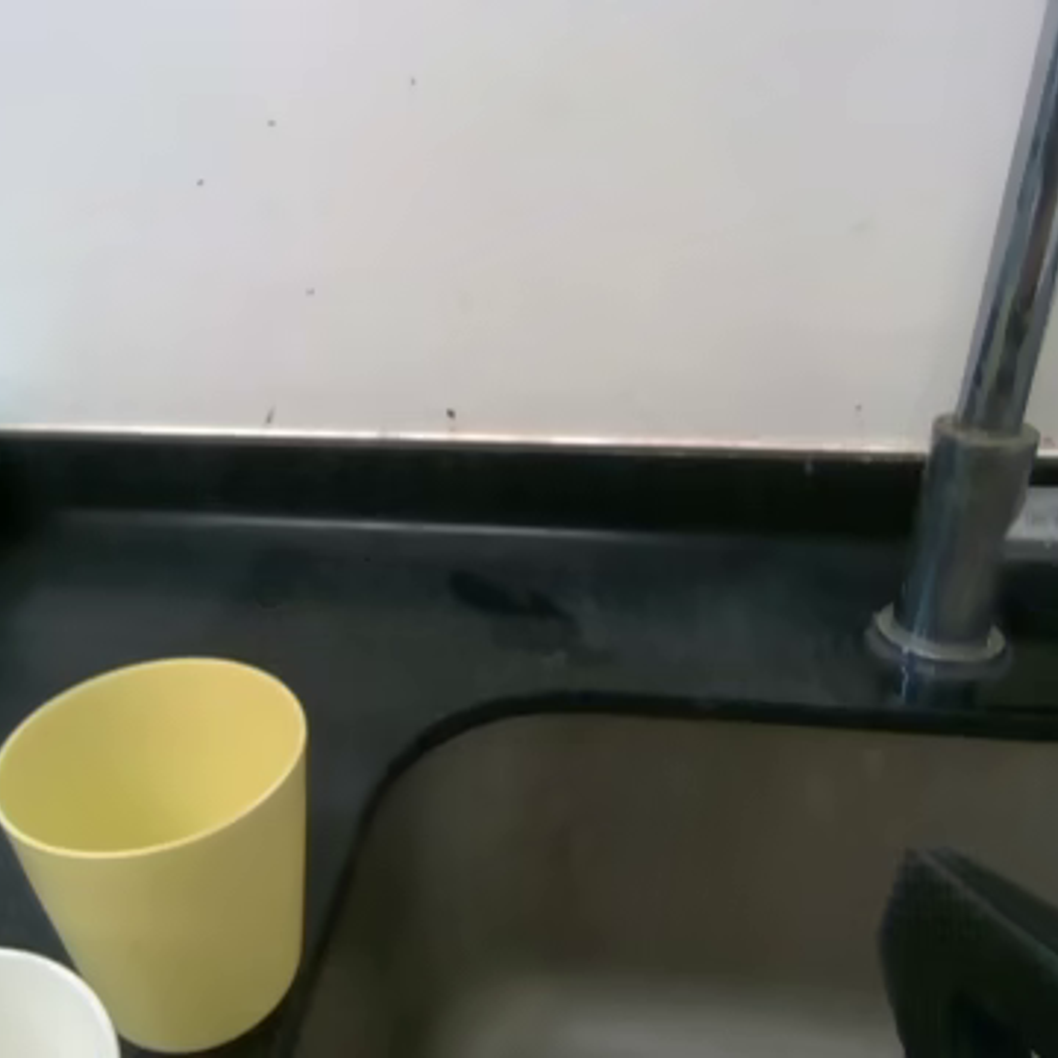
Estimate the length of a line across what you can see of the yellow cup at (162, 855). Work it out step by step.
Actual span ≈ 6.9 cm
Edges: (16, 855), (304, 855)
Span in pixels = 304 − 16 = 288 px
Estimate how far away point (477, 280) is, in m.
0.473
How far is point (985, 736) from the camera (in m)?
0.360
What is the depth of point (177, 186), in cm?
47.6
